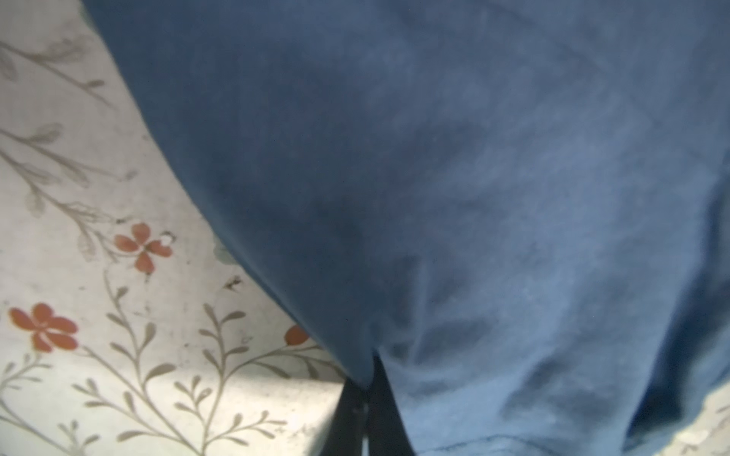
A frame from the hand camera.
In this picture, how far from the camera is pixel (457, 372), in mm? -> Close to 92 millimeters.
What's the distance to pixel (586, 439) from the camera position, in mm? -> 99 millimeters.
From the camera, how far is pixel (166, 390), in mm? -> About 94 millimeters.
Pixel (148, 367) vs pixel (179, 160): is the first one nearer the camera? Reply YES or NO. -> NO.
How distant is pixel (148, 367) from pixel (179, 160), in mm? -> It's about 72 millimeters.
